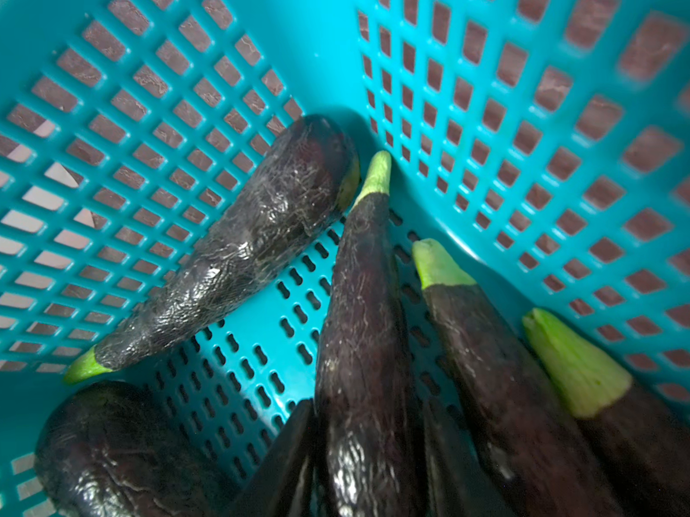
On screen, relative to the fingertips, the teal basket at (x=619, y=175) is higher.
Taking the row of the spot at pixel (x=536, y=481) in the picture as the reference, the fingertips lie above it.
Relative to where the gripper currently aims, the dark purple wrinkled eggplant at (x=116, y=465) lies 9.7cm to the left and 2.9cm down.
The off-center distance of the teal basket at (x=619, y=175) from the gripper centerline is 5.3cm to the right.
